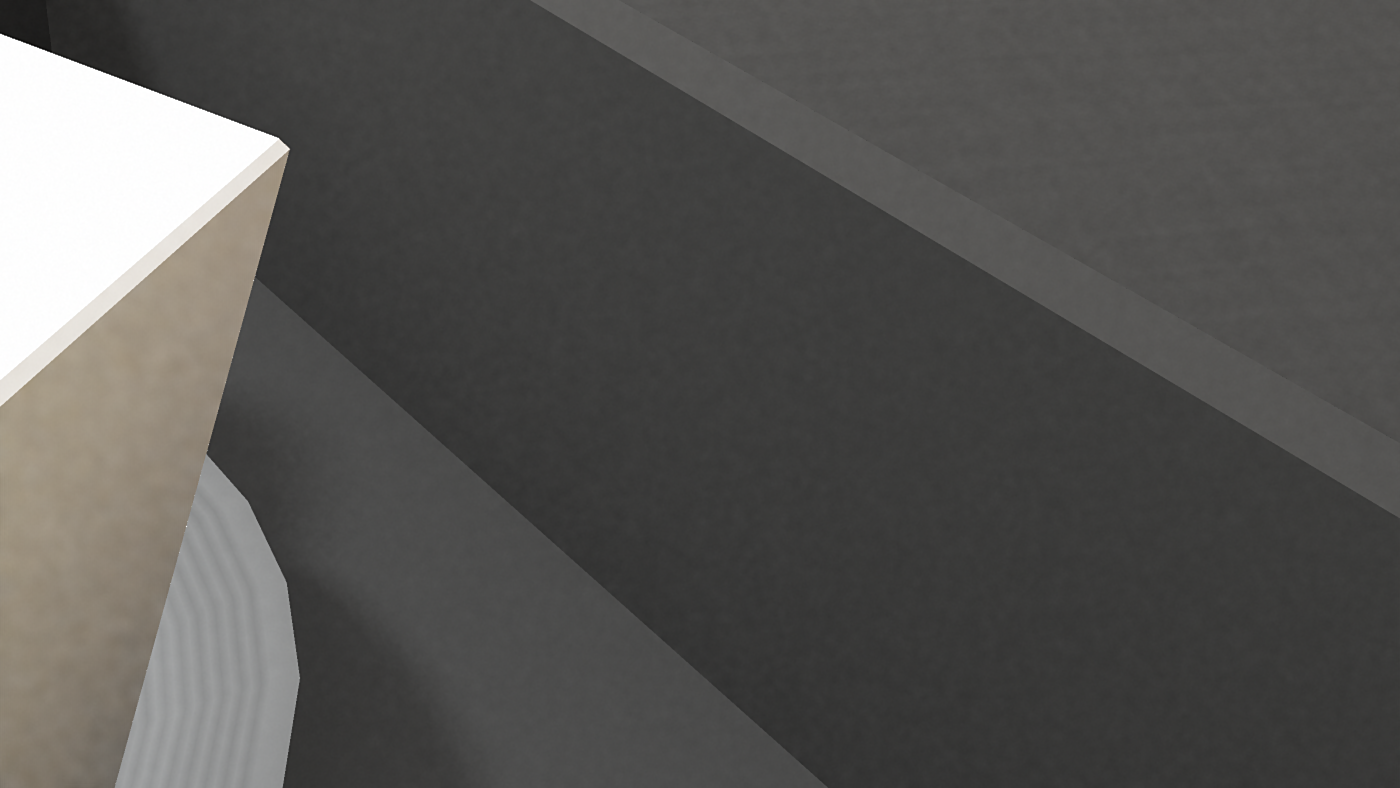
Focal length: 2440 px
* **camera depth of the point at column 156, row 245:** 15.7 cm.
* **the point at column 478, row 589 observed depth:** 30.2 cm.
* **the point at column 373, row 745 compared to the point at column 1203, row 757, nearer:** The point at column 1203, row 757.
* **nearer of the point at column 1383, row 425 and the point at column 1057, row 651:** The point at column 1057, row 651.
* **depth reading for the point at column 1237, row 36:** 47.6 cm.
